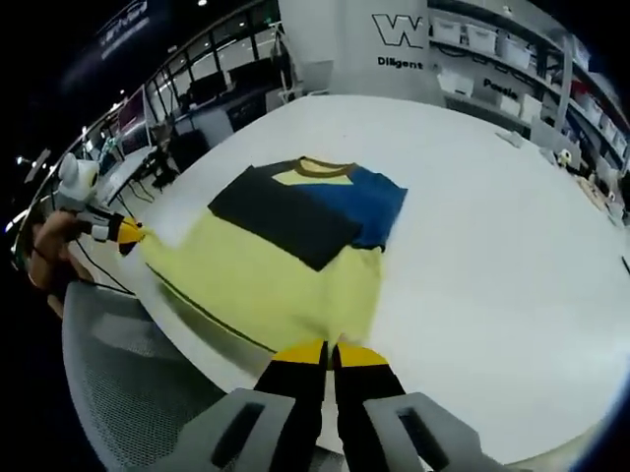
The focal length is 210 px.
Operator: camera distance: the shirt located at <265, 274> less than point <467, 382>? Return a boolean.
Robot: False
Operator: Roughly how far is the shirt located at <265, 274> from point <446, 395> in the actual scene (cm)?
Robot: That's roughly 26.3 cm.
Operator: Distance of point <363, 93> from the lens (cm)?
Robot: The depth is 208.1 cm.
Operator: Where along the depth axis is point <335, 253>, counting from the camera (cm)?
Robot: Around 27.3 cm.
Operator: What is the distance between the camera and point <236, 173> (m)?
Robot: It's roughly 0.456 m from the lens.
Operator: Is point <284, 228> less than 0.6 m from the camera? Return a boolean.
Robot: True
